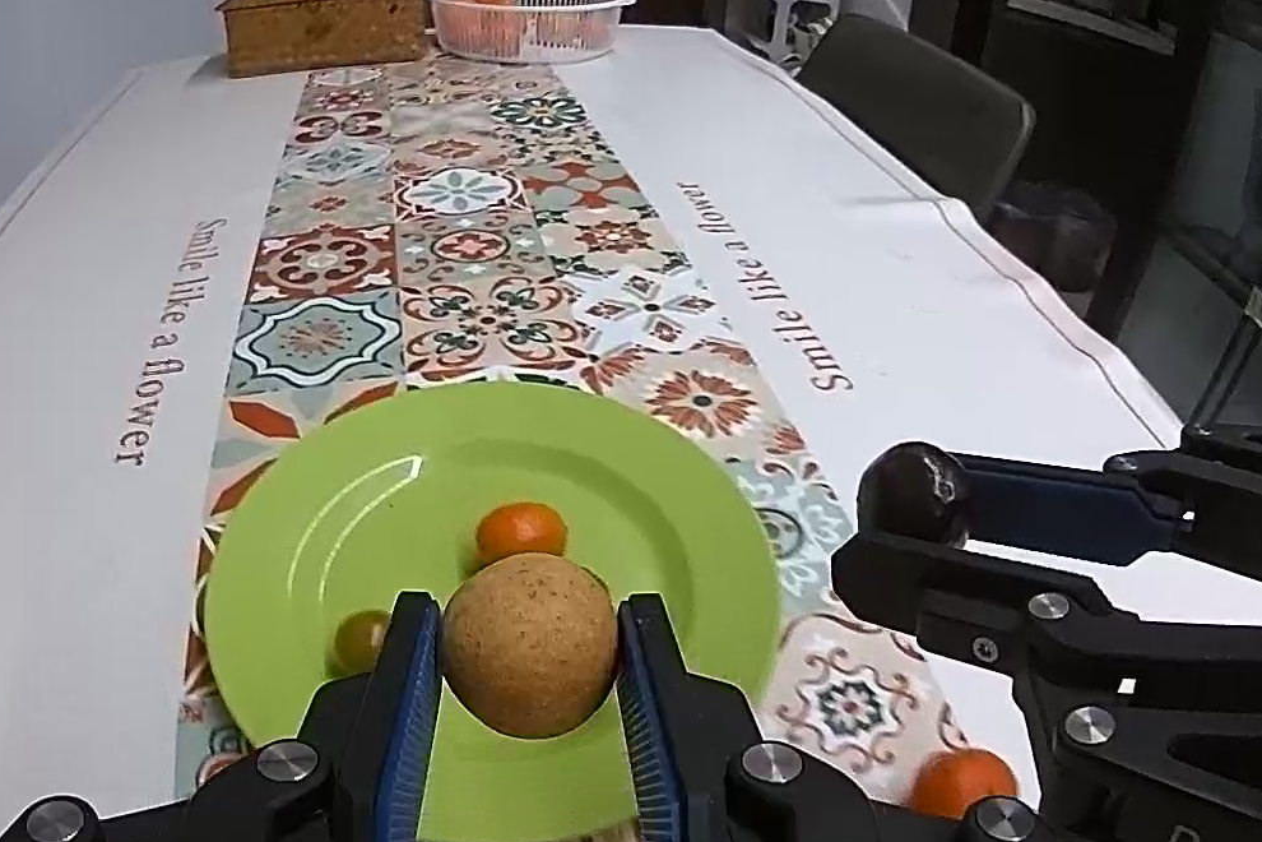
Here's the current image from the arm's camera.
Input: To bring the green plate at pixel <309, 559> over to the wicker box at pixel <324, 26>, does the robot need to move it down or up in the image?
Output: Up.
Input: Moving the green plate at pixel <309, 559> horizontally to reach the round tan fruit at pixel <528, 642>: right or left?
Output: Right.
Input: From the camera's view, to reach the wicker box at pixel <324, 26>, which way must the white basket at pixel <532, 17> travel horizontally?
Output: Left.
Input: Is the green plate at pixel <309, 559> farther from the camera or closer to it than the wicker box at pixel <324, 26>?
Output: Closer.
Input: Measured from the camera, is the round tan fruit at pixel <528, 642> closer or farther than the white basket at pixel <532, 17>?
Output: Closer.
Input: Which way, up or down in the image, would the green plate at pixel <309, 559> have to slide to end up at the white basket at pixel <532, 17>?
Output: Up.
